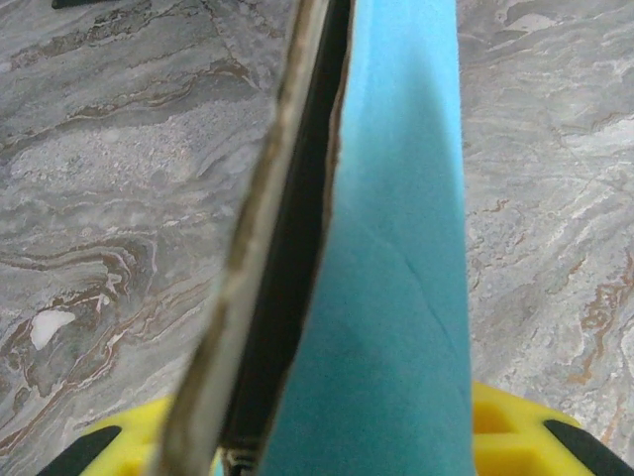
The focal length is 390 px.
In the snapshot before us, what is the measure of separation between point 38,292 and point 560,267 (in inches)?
10.47

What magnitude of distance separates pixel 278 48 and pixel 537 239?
22.0 centimetres

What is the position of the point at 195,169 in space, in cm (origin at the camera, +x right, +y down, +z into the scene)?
(-7.6, -4.2, 23.5)

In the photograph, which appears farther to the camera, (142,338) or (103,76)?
(103,76)

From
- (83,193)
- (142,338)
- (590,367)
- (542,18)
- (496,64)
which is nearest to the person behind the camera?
(590,367)

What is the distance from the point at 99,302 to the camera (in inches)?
7.71

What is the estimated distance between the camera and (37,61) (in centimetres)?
30.0

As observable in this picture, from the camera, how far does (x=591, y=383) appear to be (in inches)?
6.39

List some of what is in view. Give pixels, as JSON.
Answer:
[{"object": "box", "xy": [396, 298]}]

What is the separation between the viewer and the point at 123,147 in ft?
0.816

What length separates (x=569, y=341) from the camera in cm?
17.1

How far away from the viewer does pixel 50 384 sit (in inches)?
6.98

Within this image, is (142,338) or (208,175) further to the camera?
(208,175)

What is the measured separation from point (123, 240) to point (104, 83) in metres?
0.142

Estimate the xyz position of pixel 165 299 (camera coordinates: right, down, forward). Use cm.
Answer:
(-7.8, 3.1, 19.4)

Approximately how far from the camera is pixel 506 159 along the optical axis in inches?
8.78

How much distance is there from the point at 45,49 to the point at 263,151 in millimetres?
221

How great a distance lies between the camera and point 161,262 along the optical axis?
0.205 m
